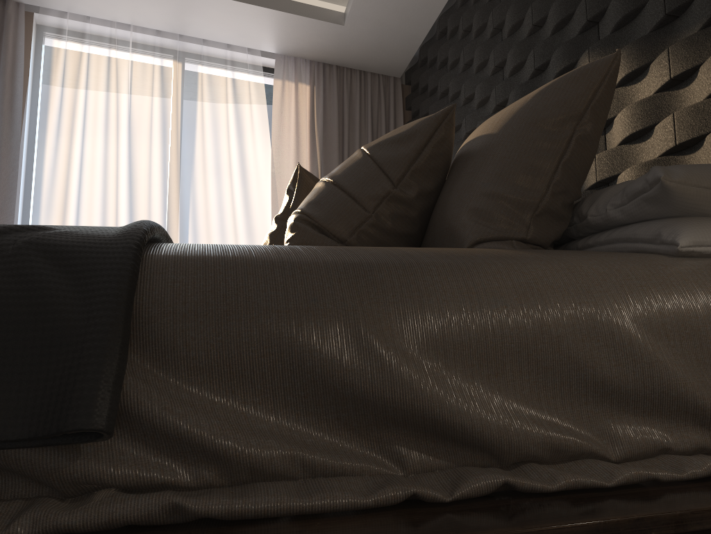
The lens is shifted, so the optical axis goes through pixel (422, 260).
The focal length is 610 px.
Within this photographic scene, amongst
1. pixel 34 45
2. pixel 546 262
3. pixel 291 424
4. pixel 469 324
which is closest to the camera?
pixel 291 424

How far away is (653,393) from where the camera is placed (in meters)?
0.84

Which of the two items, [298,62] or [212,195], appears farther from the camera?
[298,62]

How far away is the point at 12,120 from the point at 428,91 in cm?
250

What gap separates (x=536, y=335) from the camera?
82cm

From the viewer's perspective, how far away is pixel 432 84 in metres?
3.94

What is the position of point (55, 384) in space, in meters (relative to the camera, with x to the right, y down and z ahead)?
(-0.37, 0.12, 0.62)

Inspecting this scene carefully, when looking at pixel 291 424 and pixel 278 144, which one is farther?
pixel 278 144

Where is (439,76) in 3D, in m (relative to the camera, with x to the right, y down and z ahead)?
(0.11, -1.17, 3.87)

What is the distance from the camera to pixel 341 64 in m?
4.46

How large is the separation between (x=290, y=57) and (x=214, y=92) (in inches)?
24.3

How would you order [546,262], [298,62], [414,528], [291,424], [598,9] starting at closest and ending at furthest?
[414,528], [291,424], [546,262], [598,9], [298,62]

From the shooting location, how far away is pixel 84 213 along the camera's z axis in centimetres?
362

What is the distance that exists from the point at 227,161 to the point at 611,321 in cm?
362

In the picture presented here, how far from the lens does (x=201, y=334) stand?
70cm

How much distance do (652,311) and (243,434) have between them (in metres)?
0.58

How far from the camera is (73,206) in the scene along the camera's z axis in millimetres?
3661

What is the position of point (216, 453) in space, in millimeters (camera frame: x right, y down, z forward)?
(-224, 209, 662)

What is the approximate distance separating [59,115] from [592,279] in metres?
3.77

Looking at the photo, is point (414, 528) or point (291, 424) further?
point (291, 424)

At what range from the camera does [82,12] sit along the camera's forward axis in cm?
373

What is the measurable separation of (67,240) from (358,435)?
41 centimetres

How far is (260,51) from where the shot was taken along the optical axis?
4324 mm
